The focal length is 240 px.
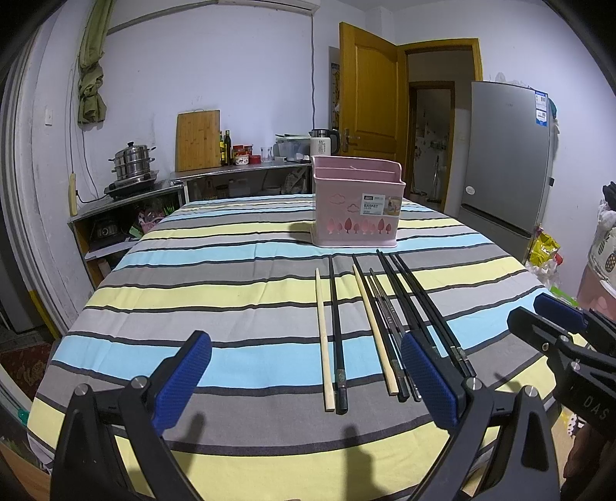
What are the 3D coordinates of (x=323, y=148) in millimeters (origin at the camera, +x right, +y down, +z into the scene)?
(126, -776, 1443)

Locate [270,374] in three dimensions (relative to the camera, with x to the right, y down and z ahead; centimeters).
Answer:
(-2.7, 8.9, 17.6)

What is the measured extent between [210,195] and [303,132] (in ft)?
3.04

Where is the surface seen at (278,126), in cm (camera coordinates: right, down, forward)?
(-20.6, -108.9, 164.3)

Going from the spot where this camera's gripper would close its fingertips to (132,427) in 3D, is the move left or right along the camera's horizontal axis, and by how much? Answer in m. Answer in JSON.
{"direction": "left", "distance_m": 0.048}

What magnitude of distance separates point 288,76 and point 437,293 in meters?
1.98

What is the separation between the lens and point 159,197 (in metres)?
1.12

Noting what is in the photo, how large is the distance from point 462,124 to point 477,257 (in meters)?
3.02

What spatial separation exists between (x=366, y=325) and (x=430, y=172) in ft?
14.21

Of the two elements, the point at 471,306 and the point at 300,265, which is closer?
the point at 471,306

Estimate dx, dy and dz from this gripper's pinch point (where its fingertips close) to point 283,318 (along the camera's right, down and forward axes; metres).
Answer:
(-0.021, 0.019, 0.105)

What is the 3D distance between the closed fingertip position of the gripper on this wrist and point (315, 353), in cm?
7.9

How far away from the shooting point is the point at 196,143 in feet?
4.50

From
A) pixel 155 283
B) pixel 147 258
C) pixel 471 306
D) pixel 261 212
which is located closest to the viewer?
pixel 471 306

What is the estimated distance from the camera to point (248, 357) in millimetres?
191

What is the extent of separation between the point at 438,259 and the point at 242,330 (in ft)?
1.02

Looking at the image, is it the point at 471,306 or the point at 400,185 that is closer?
the point at 471,306

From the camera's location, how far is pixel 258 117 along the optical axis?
153.7cm

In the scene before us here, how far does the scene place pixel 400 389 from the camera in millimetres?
159

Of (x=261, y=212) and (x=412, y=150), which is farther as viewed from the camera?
(x=412, y=150)

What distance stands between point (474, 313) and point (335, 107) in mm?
1888

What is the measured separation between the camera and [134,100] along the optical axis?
100.9 cm

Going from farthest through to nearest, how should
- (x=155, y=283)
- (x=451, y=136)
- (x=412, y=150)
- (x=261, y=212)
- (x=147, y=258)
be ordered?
(x=412, y=150) → (x=451, y=136) → (x=261, y=212) → (x=147, y=258) → (x=155, y=283)

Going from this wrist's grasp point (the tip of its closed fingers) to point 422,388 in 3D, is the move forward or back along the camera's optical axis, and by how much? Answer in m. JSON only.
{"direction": "back", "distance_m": 0.053}

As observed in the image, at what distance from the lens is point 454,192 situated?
2.63 meters

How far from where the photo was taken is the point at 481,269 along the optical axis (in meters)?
0.32

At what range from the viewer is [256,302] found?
0.838 feet
